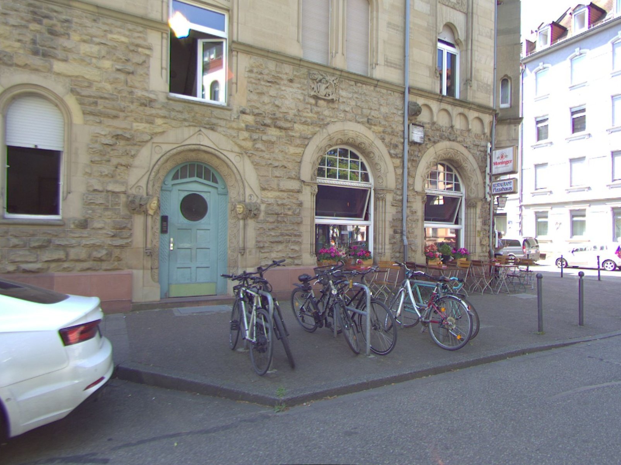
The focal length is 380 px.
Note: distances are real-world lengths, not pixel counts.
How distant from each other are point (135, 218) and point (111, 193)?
58 cm

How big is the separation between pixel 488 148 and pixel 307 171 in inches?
246

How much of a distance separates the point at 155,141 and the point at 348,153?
4.47 m

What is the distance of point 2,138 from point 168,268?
11.2ft

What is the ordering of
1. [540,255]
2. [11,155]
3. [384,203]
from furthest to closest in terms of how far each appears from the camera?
[540,255] → [11,155] → [384,203]

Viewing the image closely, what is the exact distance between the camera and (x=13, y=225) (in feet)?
21.0

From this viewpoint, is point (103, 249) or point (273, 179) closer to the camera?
point (103, 249)

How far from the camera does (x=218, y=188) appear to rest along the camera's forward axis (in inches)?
329

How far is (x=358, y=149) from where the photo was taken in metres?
9.87

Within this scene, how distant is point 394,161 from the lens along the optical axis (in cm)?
1004

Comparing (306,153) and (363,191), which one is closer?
(306,153)

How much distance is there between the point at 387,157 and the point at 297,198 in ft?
9.23

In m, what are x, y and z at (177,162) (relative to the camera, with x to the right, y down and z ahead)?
(-2.75, -1.40, 7.95)

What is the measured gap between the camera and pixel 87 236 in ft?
22.6

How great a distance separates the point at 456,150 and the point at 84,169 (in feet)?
31.0

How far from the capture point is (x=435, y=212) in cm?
1384

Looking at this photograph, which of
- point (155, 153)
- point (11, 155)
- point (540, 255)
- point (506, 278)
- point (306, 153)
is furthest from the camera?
point (540, 255)

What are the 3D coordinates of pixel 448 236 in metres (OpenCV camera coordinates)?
(4.37, 0.14, 12.04)

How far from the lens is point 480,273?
10188 millimetres

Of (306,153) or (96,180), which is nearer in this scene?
(96,180)

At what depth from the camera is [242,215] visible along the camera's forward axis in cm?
819

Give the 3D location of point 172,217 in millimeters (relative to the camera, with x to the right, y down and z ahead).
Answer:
(-2861, -307, 7980)

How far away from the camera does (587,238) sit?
1027 inches
